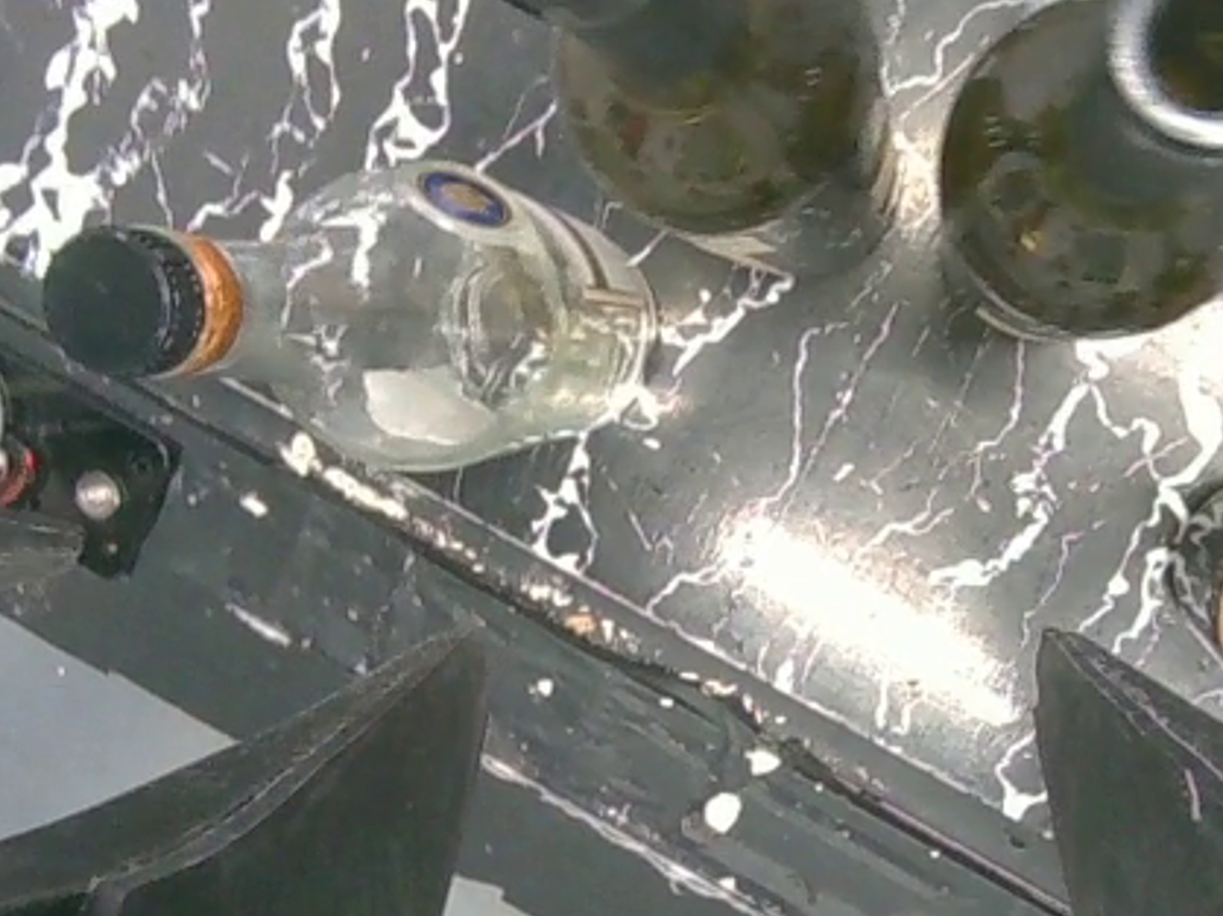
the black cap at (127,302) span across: 0.03 metres
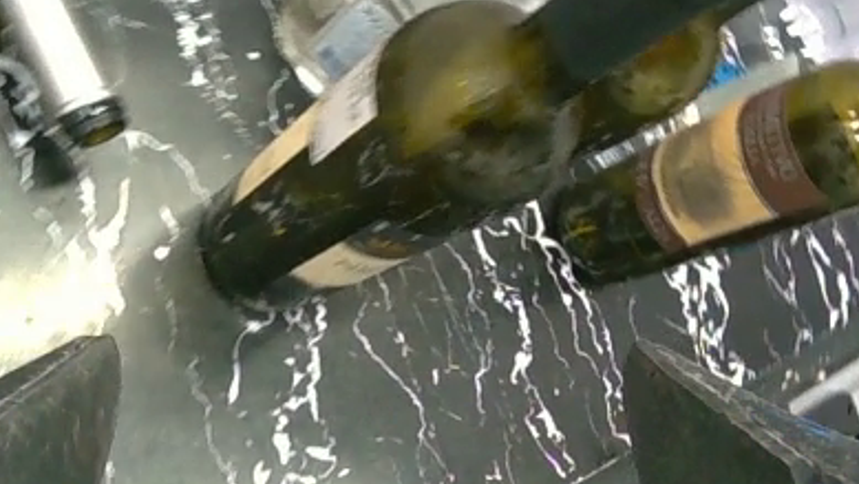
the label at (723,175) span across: 0.06 metres
